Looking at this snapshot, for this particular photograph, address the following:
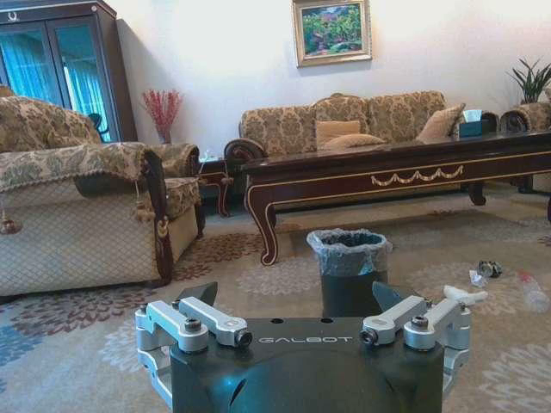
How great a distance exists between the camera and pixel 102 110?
3.277 meters

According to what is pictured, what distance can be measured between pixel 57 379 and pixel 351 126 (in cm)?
303.7

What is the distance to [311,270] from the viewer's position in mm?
1597

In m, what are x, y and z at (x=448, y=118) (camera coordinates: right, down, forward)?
(1.512, -0.823, 2.983)

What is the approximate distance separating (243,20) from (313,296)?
3.204 meters

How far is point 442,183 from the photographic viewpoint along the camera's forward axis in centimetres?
161.5

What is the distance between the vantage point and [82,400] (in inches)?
34.38

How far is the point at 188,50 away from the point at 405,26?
2288mm

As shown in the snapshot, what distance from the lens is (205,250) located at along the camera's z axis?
6.939 feet

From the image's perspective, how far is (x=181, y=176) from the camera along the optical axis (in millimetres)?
2199

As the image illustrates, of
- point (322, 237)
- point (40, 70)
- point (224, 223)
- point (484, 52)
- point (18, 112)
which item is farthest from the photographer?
point (484, 52)

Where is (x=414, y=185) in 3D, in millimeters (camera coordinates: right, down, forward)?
(660, -124, 1627)

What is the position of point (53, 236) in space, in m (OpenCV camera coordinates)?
(-0.997, 0.112, 1.501)

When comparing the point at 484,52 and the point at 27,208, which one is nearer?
the point at 27,208

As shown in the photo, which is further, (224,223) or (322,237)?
(224,223)

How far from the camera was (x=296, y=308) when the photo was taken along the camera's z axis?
125.0 cm

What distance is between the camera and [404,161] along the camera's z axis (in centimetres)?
164.3

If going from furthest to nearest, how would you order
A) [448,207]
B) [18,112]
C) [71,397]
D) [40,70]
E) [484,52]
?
[484,52]
[40,70]
[448,207]
[18,112]
[71,397]

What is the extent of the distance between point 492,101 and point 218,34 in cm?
303.4

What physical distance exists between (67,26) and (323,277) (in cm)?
346.8

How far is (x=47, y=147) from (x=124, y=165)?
0.705 metres

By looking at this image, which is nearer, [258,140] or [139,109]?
[258,140]

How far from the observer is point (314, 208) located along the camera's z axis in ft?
9.441
